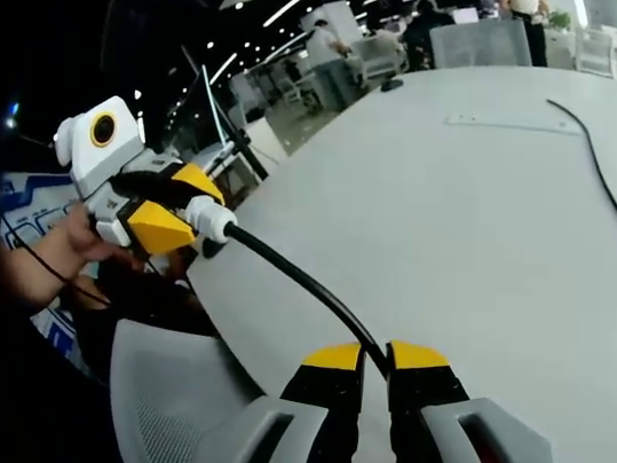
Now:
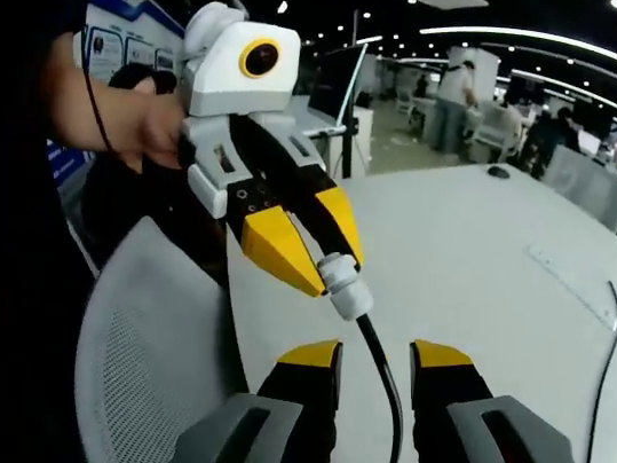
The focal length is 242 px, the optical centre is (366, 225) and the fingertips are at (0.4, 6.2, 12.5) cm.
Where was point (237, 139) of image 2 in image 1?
[117, 188]
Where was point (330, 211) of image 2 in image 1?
[183, 179]
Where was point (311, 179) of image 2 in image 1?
[169, 173]
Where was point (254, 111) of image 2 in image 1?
[123, 166]
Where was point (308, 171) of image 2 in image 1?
[166, 170]
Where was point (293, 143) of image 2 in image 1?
[154, 163]
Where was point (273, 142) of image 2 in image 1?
[139, 173]
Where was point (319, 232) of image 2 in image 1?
[181, 199]
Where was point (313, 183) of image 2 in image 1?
[170, 174]
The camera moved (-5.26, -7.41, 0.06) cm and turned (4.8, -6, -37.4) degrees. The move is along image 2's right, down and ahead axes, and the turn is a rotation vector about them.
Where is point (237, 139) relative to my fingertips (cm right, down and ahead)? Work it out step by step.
Same point in image 1: (117, 188)
Lens distortion: too large to triangulate
Estimated depth ≈ 14.9 cm
Right of the camera ≈ -9.3 cm
Down from the camera ≈ -6.2 cm
From the fingertips = (right, down, depth) − fingertips = (-9.3, -6.2, 14.9) − (0.4, 6.2, 12.5) = (-9.7, -12.4, 2.4) cm
Between the fingers? no
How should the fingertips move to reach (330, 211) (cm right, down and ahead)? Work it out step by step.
Same point in image 1: (183, 179)
Lens distortion: too large to triangulate
Estimated depth ≈ 13.1 cm
Right of the camera = (x − centre x) × depth ÷ focal length = (330 − 366) × 13.1 ÷ 242 = -1.9 cm
Down from the camera = (y − centre y) × depth ÷ focal length = (211 − 225) × 13.1 ÷ 242 = -0.8 cm
From the fingertips = (right, down, depth) − fingertips = (-1.9, -0.8, 13.1) − (0.4, 6.2, 12.5) = (-2.3, -7.0, 0.6) cm
Between the fingers? no
